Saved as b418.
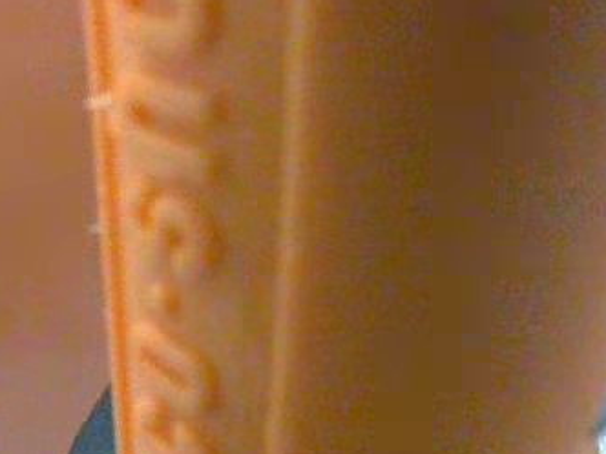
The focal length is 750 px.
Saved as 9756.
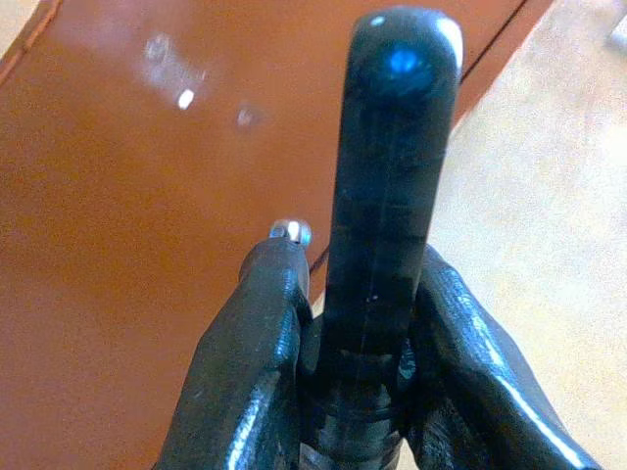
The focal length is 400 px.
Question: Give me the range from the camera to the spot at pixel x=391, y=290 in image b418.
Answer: 5.6 cm

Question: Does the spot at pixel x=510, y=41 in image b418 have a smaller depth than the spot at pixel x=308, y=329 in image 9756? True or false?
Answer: true

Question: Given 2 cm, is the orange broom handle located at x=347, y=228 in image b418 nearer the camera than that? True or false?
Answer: false

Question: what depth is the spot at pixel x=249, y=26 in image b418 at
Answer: 5.2 cm

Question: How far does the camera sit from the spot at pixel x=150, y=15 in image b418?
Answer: 5.4 cm

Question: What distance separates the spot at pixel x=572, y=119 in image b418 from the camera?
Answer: 5.3 cm

